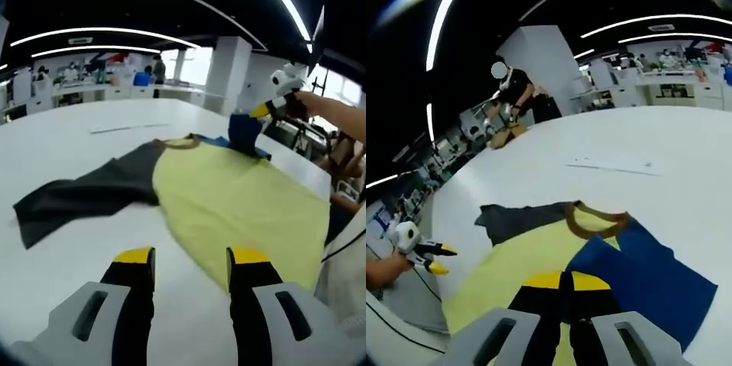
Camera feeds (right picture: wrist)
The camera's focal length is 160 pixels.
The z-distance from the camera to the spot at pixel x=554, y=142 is 75 centimeters.
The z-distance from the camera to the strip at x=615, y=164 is 40 centimeters.
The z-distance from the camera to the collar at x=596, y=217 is 28 centimeters.
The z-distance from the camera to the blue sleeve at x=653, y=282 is 15 centimeters.
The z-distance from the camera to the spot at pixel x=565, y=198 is 38 centimeters.
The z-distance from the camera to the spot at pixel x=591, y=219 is 29 centimeters.
